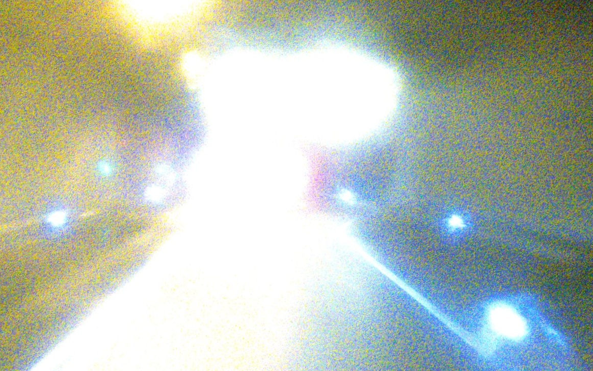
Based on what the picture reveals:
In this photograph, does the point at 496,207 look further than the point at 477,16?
Yes

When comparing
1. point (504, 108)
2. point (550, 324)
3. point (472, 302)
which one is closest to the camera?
point (550, 324)

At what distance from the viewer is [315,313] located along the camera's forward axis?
1491 inches

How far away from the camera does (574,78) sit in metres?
18.4

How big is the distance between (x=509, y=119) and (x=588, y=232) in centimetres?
632

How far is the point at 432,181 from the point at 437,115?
2892 millimetres

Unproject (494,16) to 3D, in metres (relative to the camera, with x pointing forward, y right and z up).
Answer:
(20.63, 4.96, 4.05)

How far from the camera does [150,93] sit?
3712 centimetres

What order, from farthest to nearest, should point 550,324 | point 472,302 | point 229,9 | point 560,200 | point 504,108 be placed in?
point 229,9
point 504,108
point 560,200
point 472,302
point 550,324

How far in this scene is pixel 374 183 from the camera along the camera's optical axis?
3821cm

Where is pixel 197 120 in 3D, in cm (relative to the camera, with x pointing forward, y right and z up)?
(3769, -454, 286)

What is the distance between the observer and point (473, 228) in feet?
71.2

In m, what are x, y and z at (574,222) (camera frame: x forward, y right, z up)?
(18.45, 6.20, -0.78)

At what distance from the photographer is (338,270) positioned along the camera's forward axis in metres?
38.0

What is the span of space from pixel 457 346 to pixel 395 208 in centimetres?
3048

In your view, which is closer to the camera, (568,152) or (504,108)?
(568,152)

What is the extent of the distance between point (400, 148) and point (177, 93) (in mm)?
10570

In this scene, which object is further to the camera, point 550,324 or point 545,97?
point 545,97

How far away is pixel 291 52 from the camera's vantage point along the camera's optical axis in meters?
37.7

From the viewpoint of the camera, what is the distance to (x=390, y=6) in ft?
122

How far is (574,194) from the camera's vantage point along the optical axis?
18.6m

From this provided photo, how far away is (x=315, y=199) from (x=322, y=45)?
22.2 feet

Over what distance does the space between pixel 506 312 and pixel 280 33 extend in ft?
99.8
